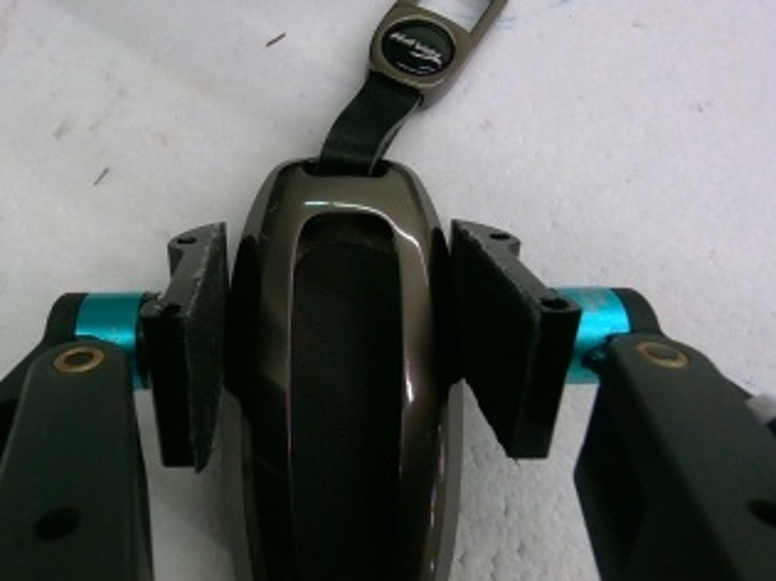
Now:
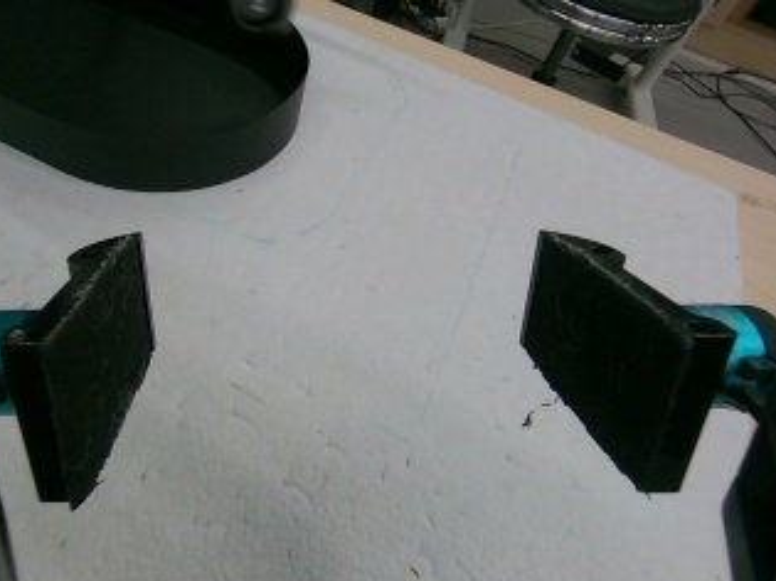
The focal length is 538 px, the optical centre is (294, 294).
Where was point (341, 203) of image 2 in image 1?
out of view
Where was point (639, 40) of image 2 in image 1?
out of view
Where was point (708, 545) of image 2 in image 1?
out of view
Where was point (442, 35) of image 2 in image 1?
out of view
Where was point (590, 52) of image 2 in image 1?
out of view
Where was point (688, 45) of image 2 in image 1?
out of view
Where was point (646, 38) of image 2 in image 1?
out of view
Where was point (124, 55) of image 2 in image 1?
out of view
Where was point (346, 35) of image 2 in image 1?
out of view
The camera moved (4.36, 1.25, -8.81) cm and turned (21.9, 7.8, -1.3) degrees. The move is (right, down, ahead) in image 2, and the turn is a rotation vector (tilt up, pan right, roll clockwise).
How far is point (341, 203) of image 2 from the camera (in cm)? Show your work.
Match in image 1: out of view, so can't triangulate
Depth ≈ 25.7 cm
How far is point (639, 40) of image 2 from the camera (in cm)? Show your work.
Match in image 1: out of view, so can't triangulate
Depth ≈ 83.1 cm
